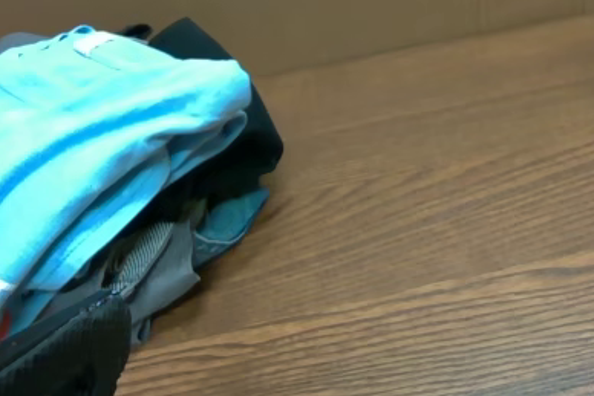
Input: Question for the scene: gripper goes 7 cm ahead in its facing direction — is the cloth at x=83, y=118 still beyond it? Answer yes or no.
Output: Yes
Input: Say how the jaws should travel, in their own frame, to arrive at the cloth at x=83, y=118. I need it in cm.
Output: Using the gripper's own axes, the move from the fingertips to the cloth at x=83, y=118 is 15.0 cm left, 3.1 cm down and 16.9 cm forward.
